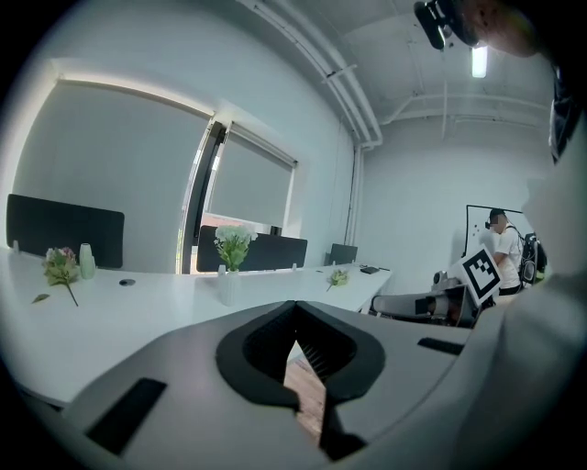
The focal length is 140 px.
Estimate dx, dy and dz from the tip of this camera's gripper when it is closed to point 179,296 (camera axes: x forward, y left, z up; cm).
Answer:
(27.1, 40.5, -16.3)

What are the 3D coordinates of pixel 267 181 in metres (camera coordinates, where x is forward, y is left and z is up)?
(1.126, 0.220, 0.458)

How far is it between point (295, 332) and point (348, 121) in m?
2.518

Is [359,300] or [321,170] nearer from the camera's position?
[359,300]

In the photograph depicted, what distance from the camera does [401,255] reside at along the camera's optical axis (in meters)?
1.738

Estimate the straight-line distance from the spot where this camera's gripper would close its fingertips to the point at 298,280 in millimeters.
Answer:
776

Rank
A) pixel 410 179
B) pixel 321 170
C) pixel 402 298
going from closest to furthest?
pixel 402 298 → pixel 321 170 → pixel 410 179

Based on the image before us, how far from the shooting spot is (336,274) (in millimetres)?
866

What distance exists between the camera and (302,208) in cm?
120.3

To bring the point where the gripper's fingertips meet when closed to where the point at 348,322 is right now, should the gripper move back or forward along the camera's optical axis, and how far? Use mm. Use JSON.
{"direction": "back", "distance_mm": 42}

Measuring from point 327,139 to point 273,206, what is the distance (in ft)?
3.443

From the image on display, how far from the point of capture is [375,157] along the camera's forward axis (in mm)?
2059

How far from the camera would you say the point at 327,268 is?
4.391 ft

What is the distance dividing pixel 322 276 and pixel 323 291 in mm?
294

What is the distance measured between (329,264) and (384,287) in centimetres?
117.7

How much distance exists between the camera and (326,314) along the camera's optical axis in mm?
82

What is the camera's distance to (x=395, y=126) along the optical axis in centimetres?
180.7

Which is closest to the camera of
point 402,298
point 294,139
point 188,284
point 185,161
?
point 402,298

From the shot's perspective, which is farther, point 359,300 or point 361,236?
point 361,236

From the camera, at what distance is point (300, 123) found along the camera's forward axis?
1063 mm

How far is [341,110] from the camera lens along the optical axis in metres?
1.518

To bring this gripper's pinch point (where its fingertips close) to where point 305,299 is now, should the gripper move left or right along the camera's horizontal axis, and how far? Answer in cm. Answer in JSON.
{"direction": "right", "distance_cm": 4.9}

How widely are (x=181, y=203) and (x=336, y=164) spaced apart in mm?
1650

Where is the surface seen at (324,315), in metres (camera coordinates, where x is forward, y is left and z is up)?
(0.082, -0.020, -0.052)

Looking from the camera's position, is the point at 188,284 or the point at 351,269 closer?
the point at 188,284

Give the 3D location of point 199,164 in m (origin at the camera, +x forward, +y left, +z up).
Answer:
(0.768, 0.627, 0.471)

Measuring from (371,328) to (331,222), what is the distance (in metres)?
1.617
